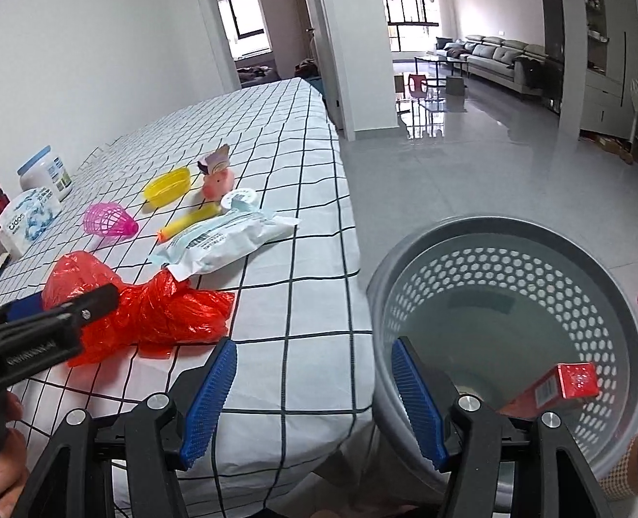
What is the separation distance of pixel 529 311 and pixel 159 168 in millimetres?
612

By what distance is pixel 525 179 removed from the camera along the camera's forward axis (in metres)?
1.589

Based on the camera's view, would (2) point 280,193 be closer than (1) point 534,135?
Yes

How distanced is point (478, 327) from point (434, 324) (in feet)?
0.217

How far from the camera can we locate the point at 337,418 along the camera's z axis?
0.467 ft

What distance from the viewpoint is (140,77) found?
1.158m

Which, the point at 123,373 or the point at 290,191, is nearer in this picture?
the point at 123,373

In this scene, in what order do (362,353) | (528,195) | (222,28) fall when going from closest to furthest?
(362,353)
(528,195)
(222,28)

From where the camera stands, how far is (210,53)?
67.27 inches

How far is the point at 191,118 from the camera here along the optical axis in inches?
30.49

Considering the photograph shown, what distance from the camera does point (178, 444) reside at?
0.189 ft

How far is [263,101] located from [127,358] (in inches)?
28.32

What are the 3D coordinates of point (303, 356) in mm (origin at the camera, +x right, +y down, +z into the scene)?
(-9, 55, 164)

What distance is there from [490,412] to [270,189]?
0.295 m

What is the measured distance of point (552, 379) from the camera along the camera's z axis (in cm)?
18.8

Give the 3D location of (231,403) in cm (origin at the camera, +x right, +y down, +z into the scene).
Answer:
(-4.8, 8.0, 14.6)

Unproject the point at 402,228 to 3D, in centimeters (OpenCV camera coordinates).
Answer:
(39.7, -14.6, 138.2)

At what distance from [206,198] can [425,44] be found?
7.053 meters

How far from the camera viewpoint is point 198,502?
5.02 inches

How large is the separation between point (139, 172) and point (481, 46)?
6168 mm

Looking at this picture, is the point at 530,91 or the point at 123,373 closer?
the point at 123,373

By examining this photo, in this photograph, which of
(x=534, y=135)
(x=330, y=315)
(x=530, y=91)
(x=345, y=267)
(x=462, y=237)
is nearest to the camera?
(x=330, y=315)

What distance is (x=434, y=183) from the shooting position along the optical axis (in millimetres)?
1646
